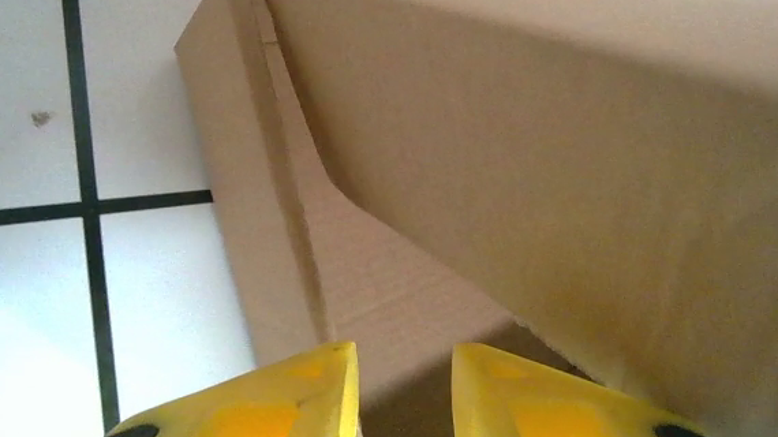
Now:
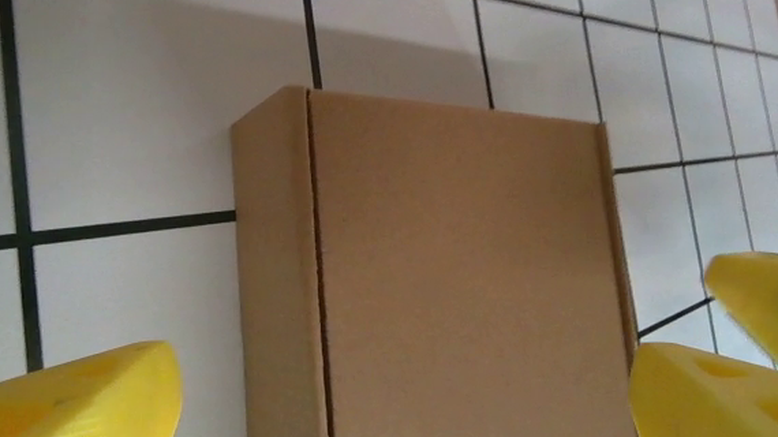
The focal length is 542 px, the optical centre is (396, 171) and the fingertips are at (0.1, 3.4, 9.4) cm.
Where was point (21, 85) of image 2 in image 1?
[84, 42]
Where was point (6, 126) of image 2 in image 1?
[69, 86]
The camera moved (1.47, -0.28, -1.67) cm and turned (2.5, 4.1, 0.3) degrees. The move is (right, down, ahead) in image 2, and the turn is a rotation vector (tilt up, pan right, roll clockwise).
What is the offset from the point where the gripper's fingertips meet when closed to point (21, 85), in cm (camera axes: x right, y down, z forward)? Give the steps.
In image 1: (84, 42)
Lens distortion: small
Corrected for the turn = (84, 42) rotated by (-2.5, -4.1, -0.3) degrees = (33, 63)
Shift in y = 63 - 85 = -22 px
Pixels from centre = 63 - 171 = -108 px
Depth = (focal length * move down - pixels from centre * move ahead) / shift = (542 * (-0.28) - (-108) * (-1.67)) / (-22) = (-151.76 - 180.36) / (-22) = -332.12 / (-22) = 15.1 cm
Right of the camera ~ -10.6 cm
Down from the camera ~ -2.4 cm
Offset = (right, down, depth) - fingertips = (-10.6, -2.4, 15.1) - (0.1, 3.4, 9.4) = (-10.7, -5.8, 5.7) cm
Between the fingers? no
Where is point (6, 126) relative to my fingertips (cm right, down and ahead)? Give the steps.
In image 1: (69, 86)
Lens distortion: small
Corrected for the turn = (69, 86) rotated by (-2.5, -4.1, -0.3) degrees = (15, 109)
Shift in y = 109 - 126 = -17 px
Pixels from centre = 109 - 171 = -62 px
Depth = (focal length * move down - pixels from centre * move ahead) / shift = (542 * (-0.28) - (-62) * (-1.67)) / (-17) = (-151.76 - 103.54) / (-17) = -255.3 / (-17) = 15.0 cm
Right of the camera = (x - centre x) * depth / focal length = (6 - 396) * 15.0 / 542 = -10.8 cm
Down from the camera = (y - centre y) * depth / focal length = (126 - 171) * 15.0 / 542 = -1.2 cm
Offset = (right, down, depth) - fingertips = (-10.8, -1.2, 15.0) - (0.1, 3.4, 9.4) = (-10.9, -4.6, 5.6) cm
Between the fingers? no
